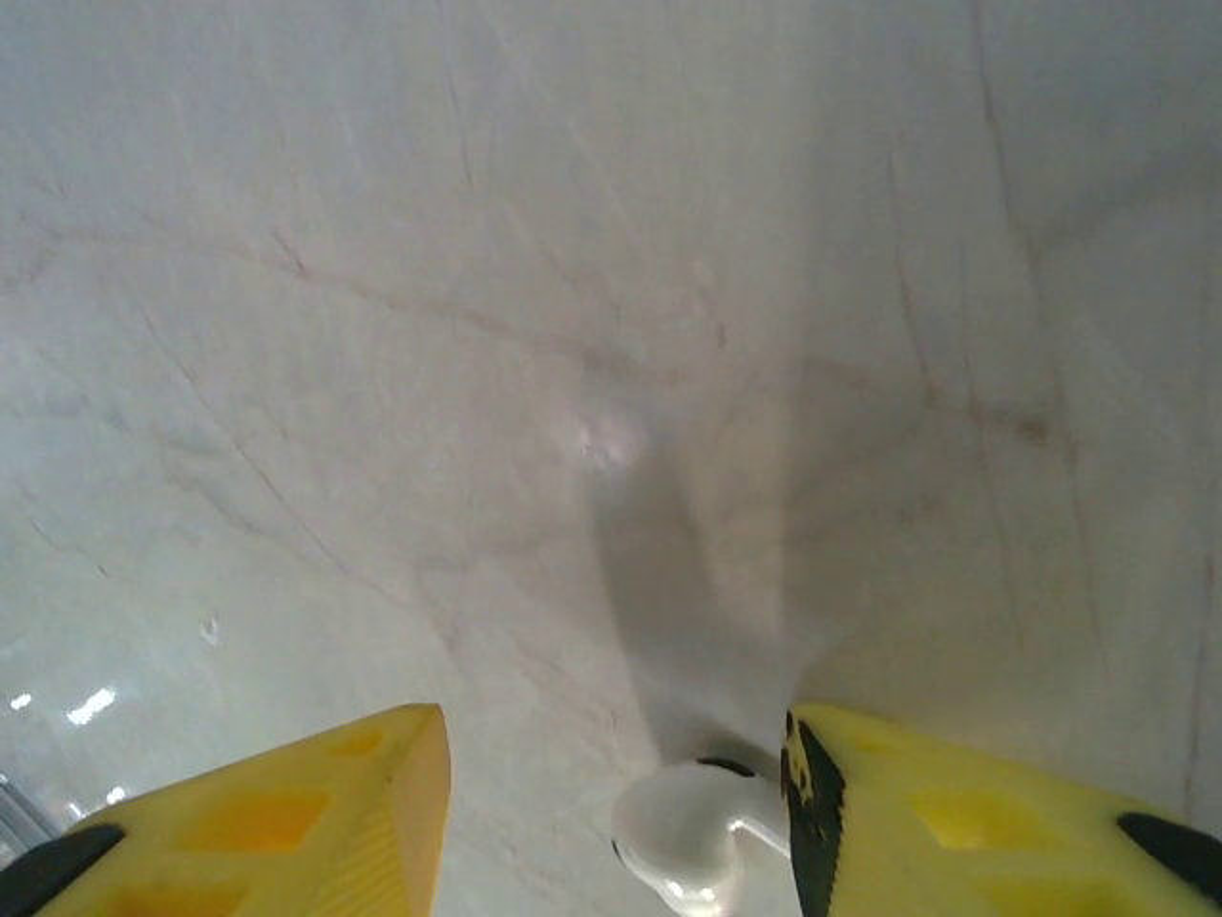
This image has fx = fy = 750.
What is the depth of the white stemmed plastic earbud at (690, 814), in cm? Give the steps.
True span ~ 1.7 cm
Endpoints: (652, 775), (742, 866)
Span in pixels = sqrt((742 - 652)**2 + (866 - 775)**2) = 128 px
Distance = focal length * true span / span in pixels = 750 * 1.7 / 128 = 10.0 cm
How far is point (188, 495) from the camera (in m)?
0.146
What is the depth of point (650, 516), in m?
0.093
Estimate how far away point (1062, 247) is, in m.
0.063
